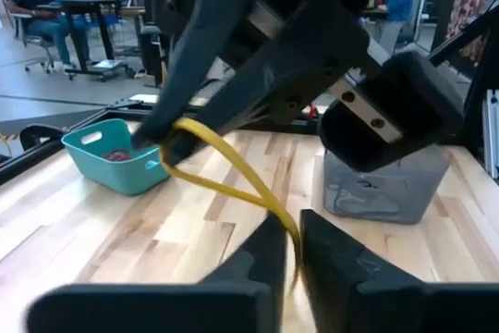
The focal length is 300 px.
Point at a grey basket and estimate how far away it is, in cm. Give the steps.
Position in the image: (387, 194)
Edges: (324, 185), (438, 185)
Apparent size = 438 - 324 = 114 px
True size ~ 12.5 cm
Distance = focal length * true size / apparent size = 300 * 12.5 / 114 = 32.9 cm
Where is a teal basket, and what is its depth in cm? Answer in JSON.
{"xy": [132, 175], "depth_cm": 39.3}
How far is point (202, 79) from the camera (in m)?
0.084
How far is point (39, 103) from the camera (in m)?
3.325
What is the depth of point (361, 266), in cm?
6.5
